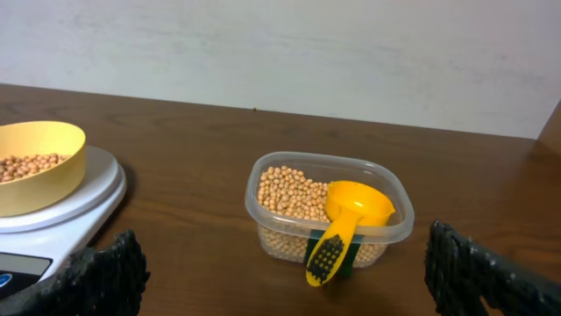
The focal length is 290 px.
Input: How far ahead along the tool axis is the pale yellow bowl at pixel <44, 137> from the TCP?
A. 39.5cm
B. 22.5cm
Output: B
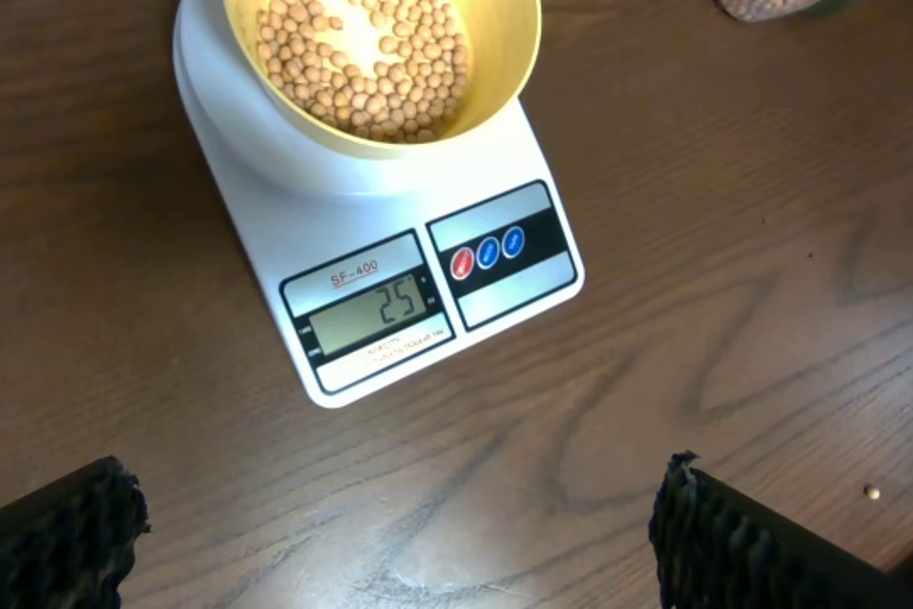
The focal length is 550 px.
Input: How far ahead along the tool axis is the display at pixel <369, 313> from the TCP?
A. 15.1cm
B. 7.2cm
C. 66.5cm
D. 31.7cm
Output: A
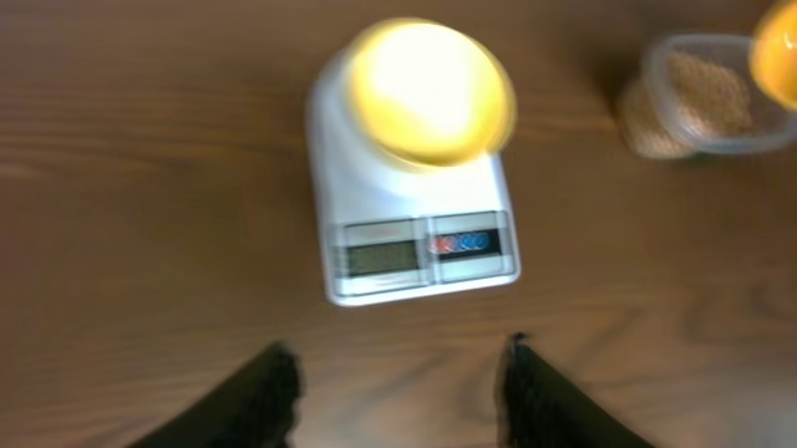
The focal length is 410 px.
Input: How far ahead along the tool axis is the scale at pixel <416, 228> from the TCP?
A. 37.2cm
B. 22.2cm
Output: B
